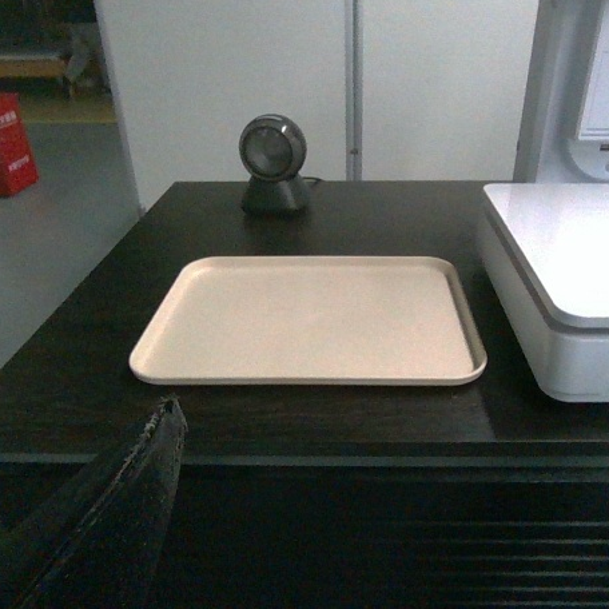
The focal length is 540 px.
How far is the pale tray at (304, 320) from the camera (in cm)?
50.6
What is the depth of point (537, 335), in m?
0.405
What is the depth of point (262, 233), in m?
0.706
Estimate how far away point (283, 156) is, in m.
0.727
